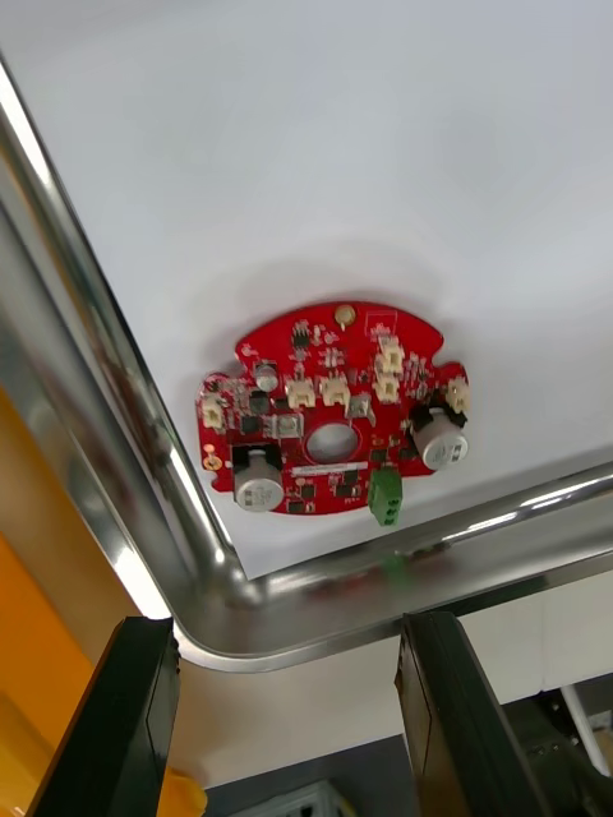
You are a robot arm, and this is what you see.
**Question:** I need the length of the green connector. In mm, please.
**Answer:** About 21 millimetres

